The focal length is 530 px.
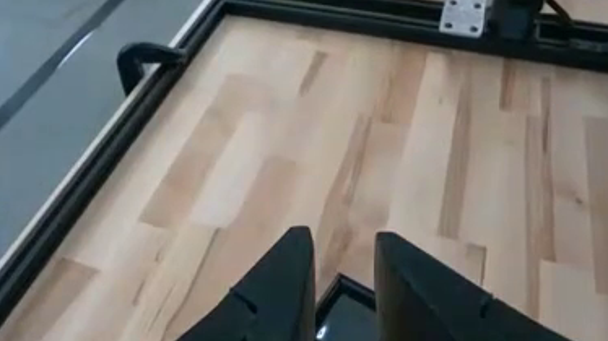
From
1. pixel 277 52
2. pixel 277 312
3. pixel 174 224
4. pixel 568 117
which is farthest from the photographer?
pixel 277 52

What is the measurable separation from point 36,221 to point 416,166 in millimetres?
359

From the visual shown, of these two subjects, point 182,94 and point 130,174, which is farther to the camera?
point 182,94

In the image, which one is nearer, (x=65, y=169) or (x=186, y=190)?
(x=186, y=190)

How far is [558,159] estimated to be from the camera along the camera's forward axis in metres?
0.521

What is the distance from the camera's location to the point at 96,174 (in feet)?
1.674

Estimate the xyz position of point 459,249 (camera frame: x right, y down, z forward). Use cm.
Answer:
(13.4, 6.8, 45.6)

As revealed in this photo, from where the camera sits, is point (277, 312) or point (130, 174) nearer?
point (277, 312)

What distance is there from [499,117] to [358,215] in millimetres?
203

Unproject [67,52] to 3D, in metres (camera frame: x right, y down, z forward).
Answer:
(-0.963, -0.480, 2.120)

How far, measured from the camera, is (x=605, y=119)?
0.558 meters

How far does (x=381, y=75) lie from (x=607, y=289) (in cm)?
32.0

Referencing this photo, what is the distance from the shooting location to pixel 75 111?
1.876 meters

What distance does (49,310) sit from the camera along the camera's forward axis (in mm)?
424

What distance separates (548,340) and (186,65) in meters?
0.606

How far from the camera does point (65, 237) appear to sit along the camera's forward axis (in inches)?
18.54

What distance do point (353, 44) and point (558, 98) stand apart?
24.4cm

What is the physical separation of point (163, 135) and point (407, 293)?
1.656 feet

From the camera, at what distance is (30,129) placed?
5.964 feet

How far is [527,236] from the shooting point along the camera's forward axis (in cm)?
46.2

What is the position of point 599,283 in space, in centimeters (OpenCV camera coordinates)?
(24.1, 9.2, 43.1)

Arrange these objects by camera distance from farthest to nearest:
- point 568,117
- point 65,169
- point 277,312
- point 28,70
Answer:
1. point 28,70
2. point 65,169
3. point 568,117
4. point 277,312

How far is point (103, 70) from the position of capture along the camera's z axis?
2.027 metres
